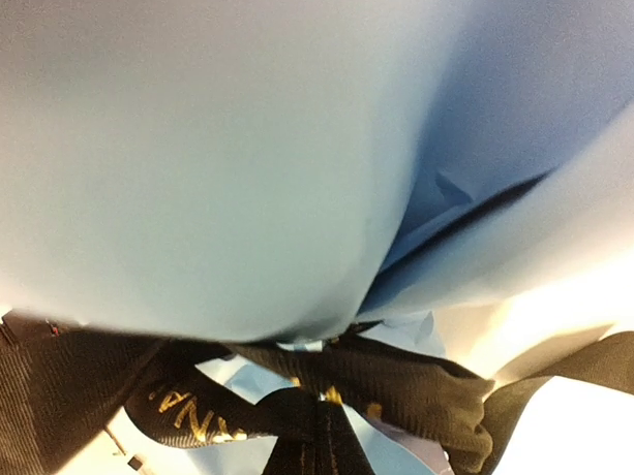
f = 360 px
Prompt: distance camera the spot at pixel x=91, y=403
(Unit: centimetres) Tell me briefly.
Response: Maybe 8.0 cm.

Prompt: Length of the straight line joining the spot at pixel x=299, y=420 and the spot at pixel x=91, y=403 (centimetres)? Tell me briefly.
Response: About 6.0 cm, straight-line.

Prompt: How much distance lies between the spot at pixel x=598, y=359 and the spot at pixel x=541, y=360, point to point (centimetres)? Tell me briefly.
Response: Around 2.6 cm.

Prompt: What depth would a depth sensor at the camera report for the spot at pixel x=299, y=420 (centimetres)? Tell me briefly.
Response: That's 7.7 cm.

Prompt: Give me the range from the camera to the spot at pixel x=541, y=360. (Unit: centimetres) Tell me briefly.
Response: It's 12.4 cm away.

